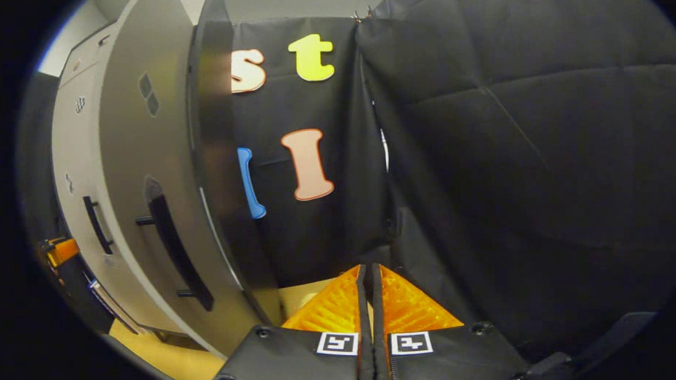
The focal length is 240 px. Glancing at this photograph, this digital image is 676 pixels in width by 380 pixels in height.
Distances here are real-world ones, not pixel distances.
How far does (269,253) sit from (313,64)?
0.942m

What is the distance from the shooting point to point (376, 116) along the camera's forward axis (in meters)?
0.935

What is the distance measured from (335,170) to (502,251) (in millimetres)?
723

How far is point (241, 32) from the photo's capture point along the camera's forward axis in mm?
769

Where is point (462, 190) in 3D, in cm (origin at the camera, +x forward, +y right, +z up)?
(58.3, 34.2, -0.8)

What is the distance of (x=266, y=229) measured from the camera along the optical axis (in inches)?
36.02

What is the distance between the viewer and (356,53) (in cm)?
93.9

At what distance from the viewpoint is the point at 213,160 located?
0.402 metres

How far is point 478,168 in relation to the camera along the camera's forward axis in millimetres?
501

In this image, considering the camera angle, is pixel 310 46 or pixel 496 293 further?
pixel 310 46

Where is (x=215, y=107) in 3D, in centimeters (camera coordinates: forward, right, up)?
(43.0, -27.2, 19.0)

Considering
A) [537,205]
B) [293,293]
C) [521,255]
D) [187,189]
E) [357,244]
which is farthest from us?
[357,244]

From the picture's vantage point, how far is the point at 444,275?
0.772m

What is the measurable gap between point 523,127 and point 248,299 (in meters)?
0.695

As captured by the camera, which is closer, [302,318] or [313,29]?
[302,318]

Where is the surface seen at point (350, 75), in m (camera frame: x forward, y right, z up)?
(0.952, 0.044, 0.589)

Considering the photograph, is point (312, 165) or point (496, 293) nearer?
point (496, 293)

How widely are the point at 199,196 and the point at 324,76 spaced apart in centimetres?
82.4

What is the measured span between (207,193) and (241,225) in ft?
0.639

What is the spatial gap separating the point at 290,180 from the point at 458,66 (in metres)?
0.747

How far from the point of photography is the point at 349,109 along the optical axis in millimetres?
971

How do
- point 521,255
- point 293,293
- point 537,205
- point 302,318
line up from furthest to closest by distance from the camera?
point 293,293 → point 521,255 → point 537,205 → point 302,318

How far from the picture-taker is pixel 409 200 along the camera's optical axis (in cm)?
87.5
